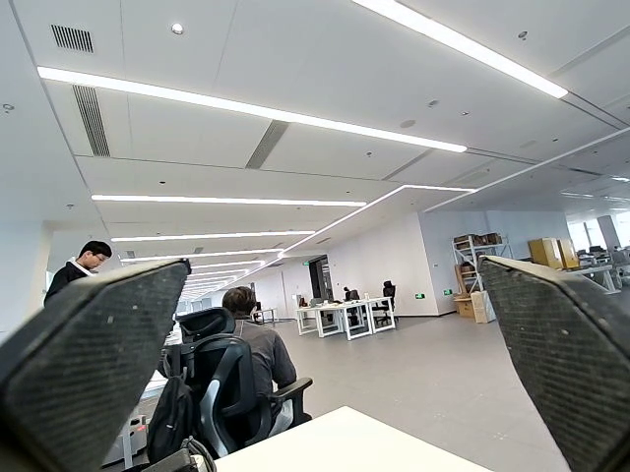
> For this photo, is point (90, 48) or point (115, 353) closer to the camera? Return JSON.
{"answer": "point (115, 353)"}
> what is distance of point (74, 365) to the camera
I need it in mm. Return JSON.
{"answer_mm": 55}
> From where the camera stands, is point (539, 353) or point (276, 441) closer? Return JSON.
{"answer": "point (539, 353)"}
> In this image, is point (120, 287) over 30 millimeters away from the camera? Return JSON.
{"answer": true}
